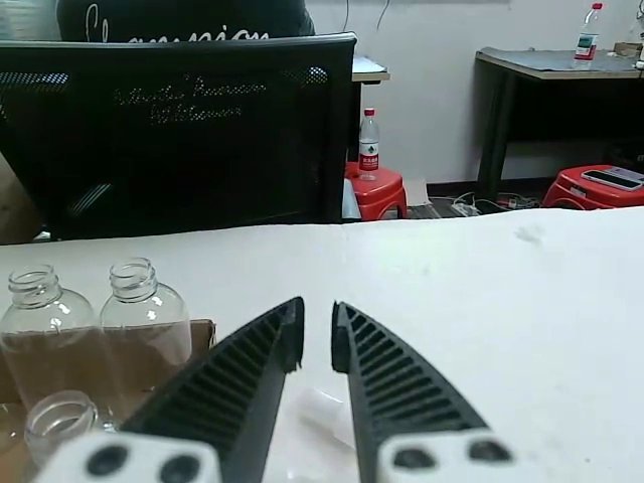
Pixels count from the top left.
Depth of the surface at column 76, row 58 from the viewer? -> 48.1 centimetres
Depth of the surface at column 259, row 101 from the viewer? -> 56.0 centimetres
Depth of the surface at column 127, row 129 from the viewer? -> 55.3 centimetres
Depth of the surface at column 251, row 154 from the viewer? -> 61.0 centimetres
